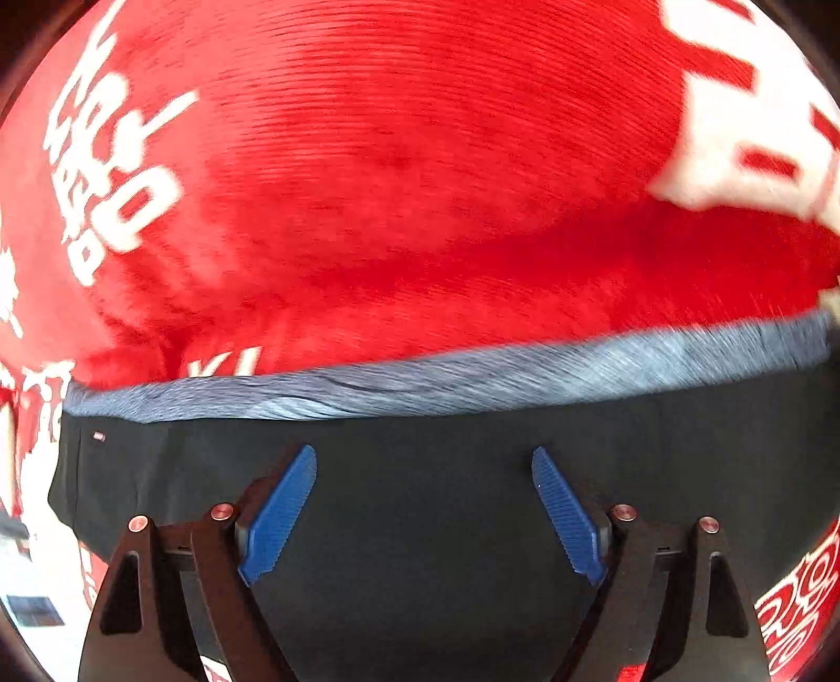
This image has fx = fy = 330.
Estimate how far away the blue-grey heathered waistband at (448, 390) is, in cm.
16.8
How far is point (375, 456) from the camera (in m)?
0.156
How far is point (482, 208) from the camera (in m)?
0.130
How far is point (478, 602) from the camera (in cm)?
11.7
